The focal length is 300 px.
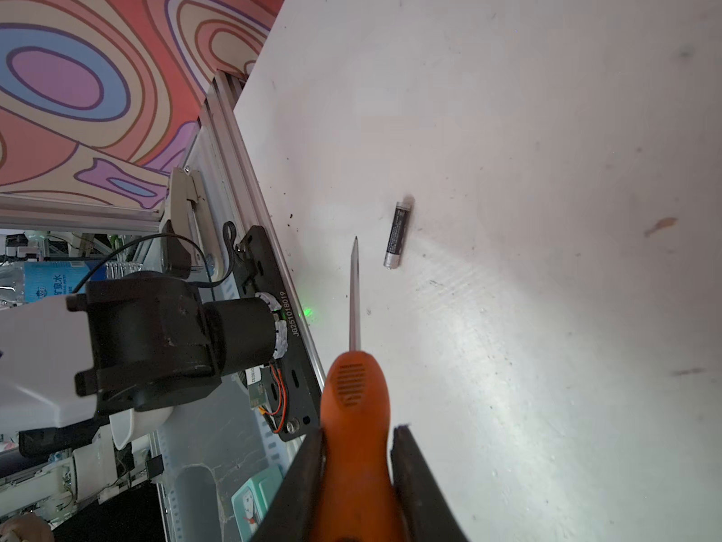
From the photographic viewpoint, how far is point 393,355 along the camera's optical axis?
0.219 meters

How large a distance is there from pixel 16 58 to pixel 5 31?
0.025 metres

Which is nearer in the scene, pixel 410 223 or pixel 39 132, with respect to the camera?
pixel 410 223

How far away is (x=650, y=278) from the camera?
0.130m

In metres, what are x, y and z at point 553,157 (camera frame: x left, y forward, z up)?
(-0.096, 0.152, 0.053)

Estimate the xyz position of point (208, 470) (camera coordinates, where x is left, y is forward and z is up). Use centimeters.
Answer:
(21.0, 41.8, -25.8)

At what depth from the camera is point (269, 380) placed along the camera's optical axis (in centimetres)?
30.3

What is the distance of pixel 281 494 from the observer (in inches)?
2.67

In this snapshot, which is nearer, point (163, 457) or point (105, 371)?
point (105, 371)

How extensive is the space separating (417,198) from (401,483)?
16.1 centimetres

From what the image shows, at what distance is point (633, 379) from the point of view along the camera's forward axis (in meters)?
0.134

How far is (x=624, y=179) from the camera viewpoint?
0.134 meters

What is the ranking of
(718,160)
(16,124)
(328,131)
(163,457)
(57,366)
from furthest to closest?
(163,457) → (16,124) → (328,131) → (57,366) → (718,160)

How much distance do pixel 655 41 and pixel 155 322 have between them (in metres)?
0.297

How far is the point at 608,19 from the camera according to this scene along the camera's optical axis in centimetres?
13.7

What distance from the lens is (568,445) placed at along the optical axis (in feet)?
0.493

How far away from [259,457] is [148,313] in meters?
0.209

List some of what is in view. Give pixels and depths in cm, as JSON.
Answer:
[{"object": "orange-handled screwdriver", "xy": [354, 375], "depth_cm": 9.9}]
